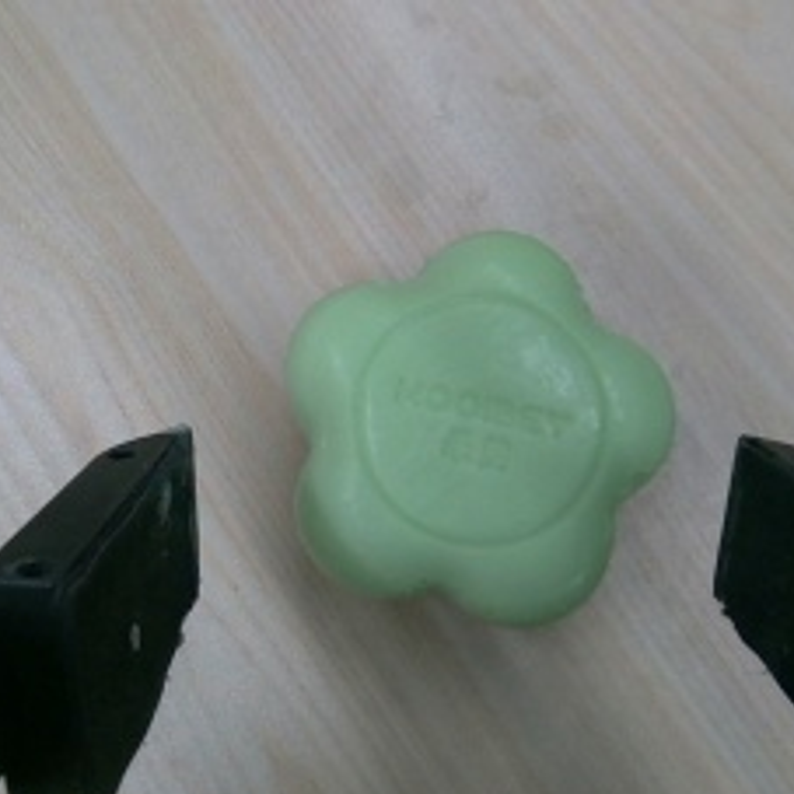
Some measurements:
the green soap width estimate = 6.2cm.
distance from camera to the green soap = 11.8cm.
